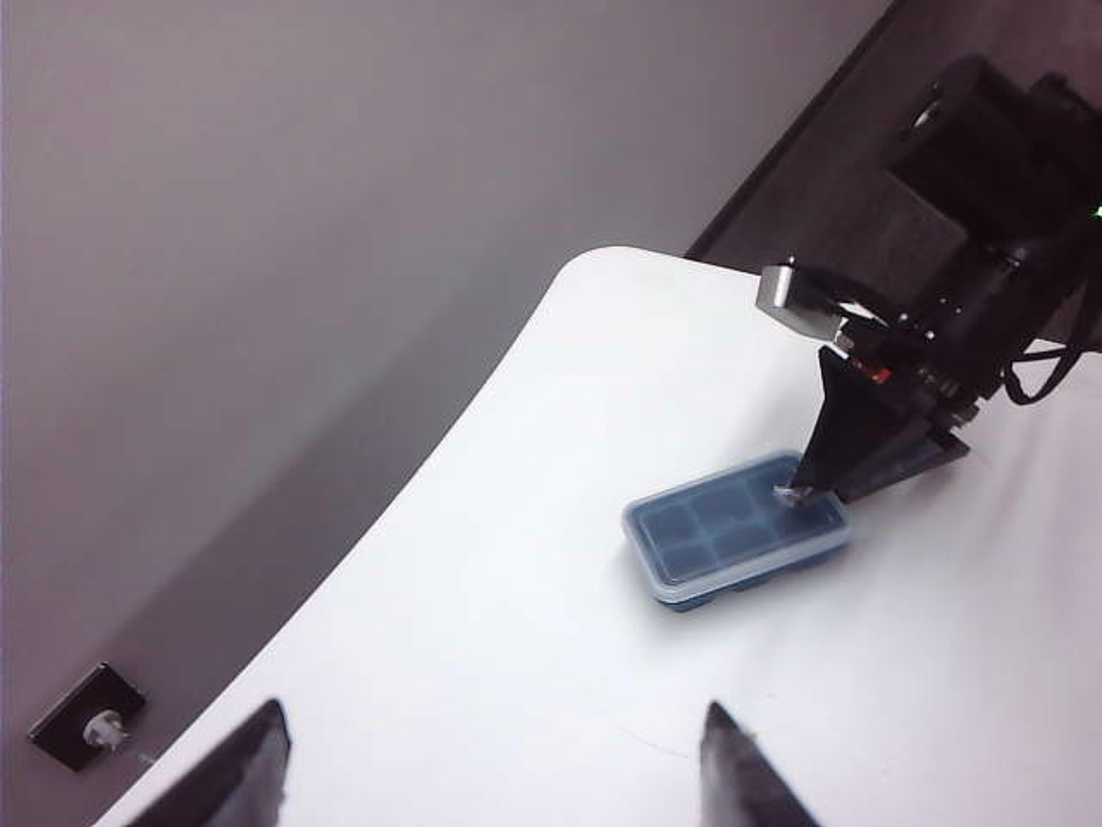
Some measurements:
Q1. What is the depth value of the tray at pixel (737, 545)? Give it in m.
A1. The estimated depth of the tray at pixel (737, 545) from the camera is 0.427 meters.

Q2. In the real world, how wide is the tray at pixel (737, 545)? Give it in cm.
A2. The span of the tray at pixel (737, 545) from edge to edge is 6.5 centimeters.

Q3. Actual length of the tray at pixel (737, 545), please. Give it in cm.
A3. The physical length of the tray at pixel (737, 545) comes to roughly 10.2 centimeters.

